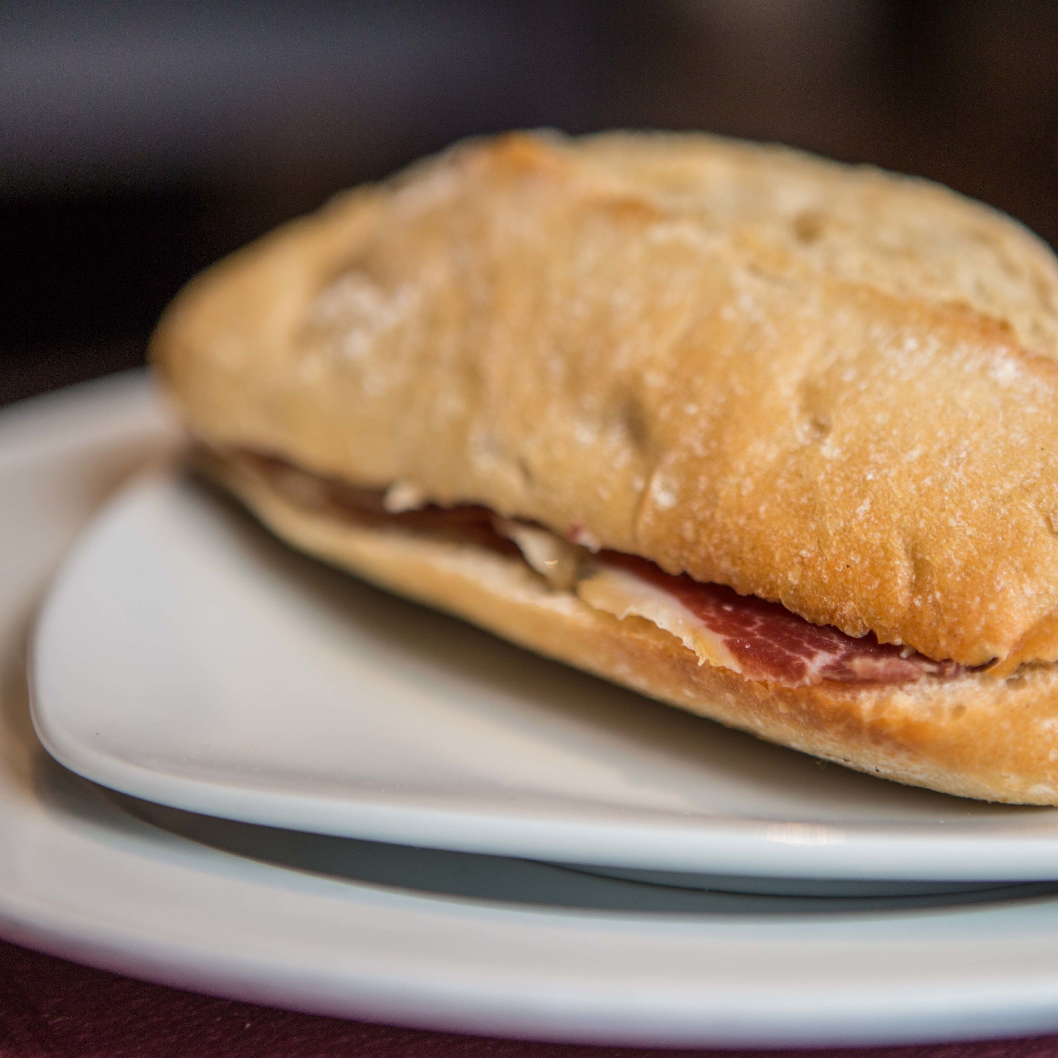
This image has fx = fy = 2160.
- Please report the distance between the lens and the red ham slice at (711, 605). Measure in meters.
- about 0.225 m
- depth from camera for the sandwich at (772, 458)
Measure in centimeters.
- about 22.3 cm
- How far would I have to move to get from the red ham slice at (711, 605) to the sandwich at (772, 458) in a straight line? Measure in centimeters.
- about 1.7 cm
